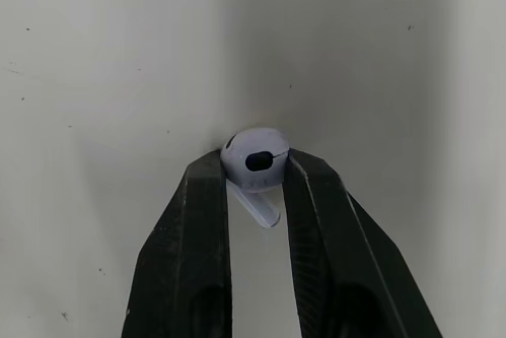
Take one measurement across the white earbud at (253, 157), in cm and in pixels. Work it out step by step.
Physical size ≈ 2.0 cm
Opposite edges: (247, 208), (257, 128)
Size in pixels = √((257 − 247)² + (208 − 128)²) = 81 px
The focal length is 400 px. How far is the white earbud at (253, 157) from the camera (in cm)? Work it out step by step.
Depth = focal length × physical size / size in pixels = 400 × 2.0 / 81 = 9.9 cm
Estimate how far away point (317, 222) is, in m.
0.069
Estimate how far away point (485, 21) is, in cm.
9.3
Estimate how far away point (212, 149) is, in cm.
10.1
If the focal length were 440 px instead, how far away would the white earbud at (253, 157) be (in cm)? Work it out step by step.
Depth = focal length × physical size / size in pixels = 440 × 2.0 / 81 = 10.9 cm
